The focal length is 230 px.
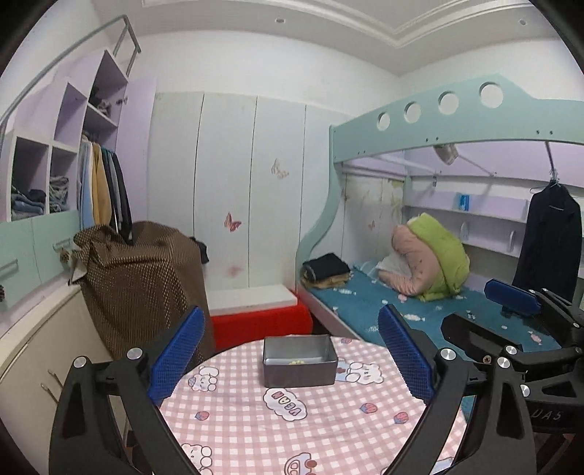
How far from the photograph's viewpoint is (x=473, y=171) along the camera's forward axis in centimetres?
134.3

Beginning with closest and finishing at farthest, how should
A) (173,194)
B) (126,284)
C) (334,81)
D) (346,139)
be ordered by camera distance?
(126,284), (173,194), (346,139), (334,81)

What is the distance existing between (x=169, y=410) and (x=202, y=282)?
925 mm

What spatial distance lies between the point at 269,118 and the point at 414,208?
157.8 cm

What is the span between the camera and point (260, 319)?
1397mm

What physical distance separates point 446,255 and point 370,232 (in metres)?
0.81

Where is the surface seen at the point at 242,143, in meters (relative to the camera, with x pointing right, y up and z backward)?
(-0.368, 0.733, -1.491)

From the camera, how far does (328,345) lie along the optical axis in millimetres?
466

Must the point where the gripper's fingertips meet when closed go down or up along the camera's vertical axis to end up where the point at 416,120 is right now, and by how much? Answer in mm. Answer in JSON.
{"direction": "up", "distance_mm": 667}

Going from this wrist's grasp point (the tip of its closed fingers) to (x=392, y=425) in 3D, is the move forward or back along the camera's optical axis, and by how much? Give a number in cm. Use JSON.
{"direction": "forward", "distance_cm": 14.1}

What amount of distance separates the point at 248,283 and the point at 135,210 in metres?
1.00

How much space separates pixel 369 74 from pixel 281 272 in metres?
2.17

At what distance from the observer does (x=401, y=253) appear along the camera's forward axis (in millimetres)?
1595

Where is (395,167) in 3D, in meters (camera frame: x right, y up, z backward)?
(1.001, 0.752, -1.956)

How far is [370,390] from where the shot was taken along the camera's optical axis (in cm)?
37.0

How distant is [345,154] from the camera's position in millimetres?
1545

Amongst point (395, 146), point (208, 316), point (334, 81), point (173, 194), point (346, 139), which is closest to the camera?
point (395, 146)

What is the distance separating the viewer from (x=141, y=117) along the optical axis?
3.619 ft

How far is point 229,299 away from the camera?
58.42 inches

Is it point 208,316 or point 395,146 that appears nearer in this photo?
point 395,146

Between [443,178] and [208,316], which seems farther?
[443,178]

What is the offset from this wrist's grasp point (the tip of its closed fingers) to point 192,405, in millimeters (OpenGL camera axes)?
(-189, -266, -184)

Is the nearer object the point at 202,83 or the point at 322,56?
the point at 202,83

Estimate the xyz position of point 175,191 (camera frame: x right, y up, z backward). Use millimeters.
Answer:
(-811, 369, -1386)

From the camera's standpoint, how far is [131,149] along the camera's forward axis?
1.13m

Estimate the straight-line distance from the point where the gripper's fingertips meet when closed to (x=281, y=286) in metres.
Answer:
1.65

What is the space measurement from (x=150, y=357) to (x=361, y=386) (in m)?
0.44
